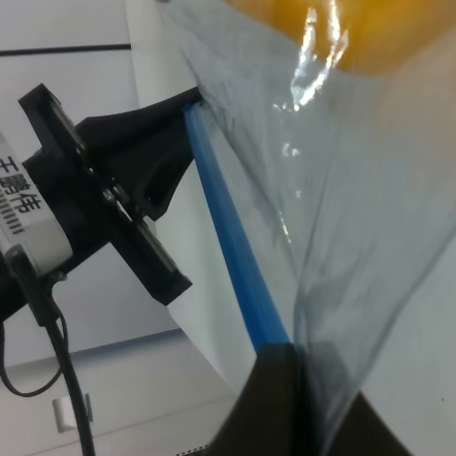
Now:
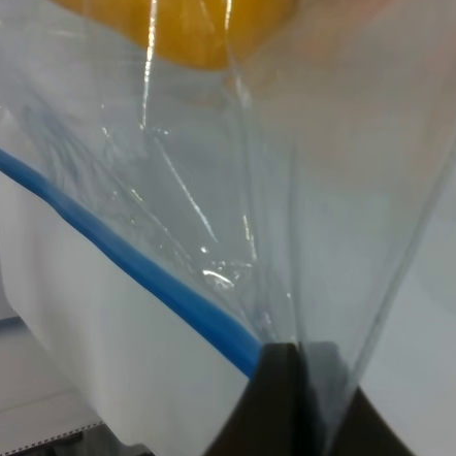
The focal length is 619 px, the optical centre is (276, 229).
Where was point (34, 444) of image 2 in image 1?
[185, 452]
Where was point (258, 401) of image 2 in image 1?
on the gripper
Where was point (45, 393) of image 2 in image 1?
[198, 402]
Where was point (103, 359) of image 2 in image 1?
hidden
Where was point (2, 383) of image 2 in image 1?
[159, 391]
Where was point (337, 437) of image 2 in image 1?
on the gripper
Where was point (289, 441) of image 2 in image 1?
on the gripper
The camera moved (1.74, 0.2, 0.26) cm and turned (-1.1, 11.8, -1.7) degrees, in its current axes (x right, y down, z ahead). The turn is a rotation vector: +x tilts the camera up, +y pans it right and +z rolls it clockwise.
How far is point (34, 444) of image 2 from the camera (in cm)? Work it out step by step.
Same point in image 1: (185, 452)
Lens distortion: small
With the camera's turn undone = (185, 452) rotated by (1.1, -11.8, 1.7) degrees = (43, 446)
Disparity in x = 43 − 34 = 9 px, too small to triangulate
Depth ≈ 110.8 cm
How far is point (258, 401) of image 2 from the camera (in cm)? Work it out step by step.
Same point in image 1: it moves with the camera, so can't triangulate
Depth ≈ 9.3 cm
